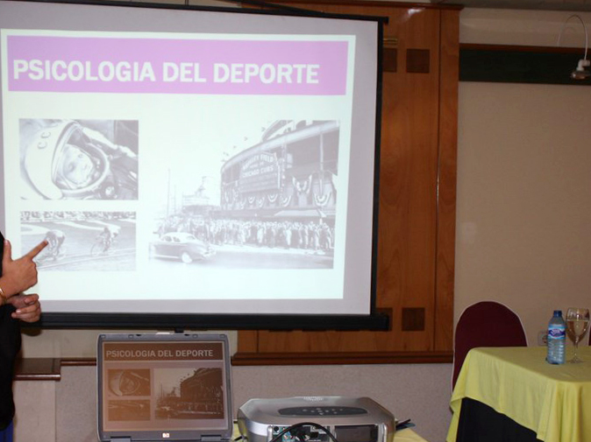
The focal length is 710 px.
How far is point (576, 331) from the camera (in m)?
2.78
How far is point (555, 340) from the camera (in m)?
2.88
